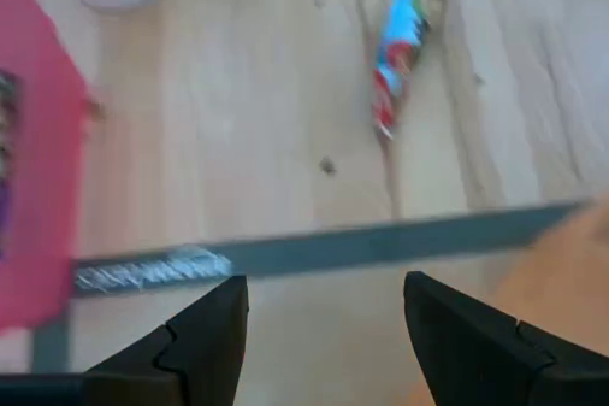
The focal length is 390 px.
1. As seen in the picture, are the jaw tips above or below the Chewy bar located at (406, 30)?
In the picture, the jaw tips are below the Chewy bar located at (406, 30).
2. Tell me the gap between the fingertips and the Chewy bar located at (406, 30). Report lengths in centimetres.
The fingertips are 19.4 cm from the Chewy bar located at (406, 30).
